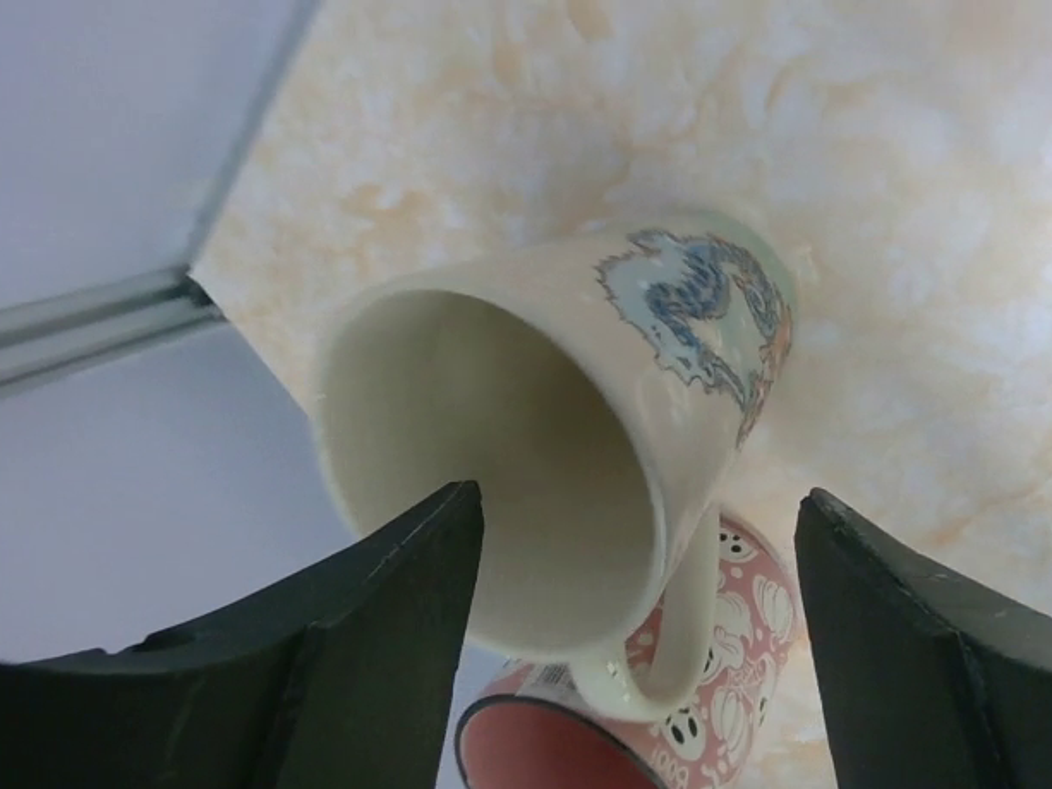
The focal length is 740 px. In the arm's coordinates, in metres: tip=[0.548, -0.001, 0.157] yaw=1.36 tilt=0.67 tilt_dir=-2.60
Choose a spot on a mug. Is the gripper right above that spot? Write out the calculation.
Mug: at (484, 373)
Where the gripper would land: (749, 399)
Offset right in the image: about -0.073 m
Offset up in the image: about 0.003 m
Image right, in the arm's axes = (cos(yaw), sin(yaw)) = (cos(1.36), sin(1.36)) = (0.209, 0.978)
Image up, in the arm's axes = (-sin(yaw), cos(yaw)) = (-0.978, 0.209)
Move = offset right * image right + offset up * image up = -0.073 * (0.209, 0.978) + 0.003 * (-0.978, 0.209) = (-0.018, -0.071) m
New position = tip + move = (0.548, -0.001) + (-0.018, -0.071) = (0.530, -0.072) m
Length of the move = sqrt((-0.018)^2 + (-0.071)^2) = 0.073 m
Lined up (within 0.02 m)? 0.073 >= 0.02, so no
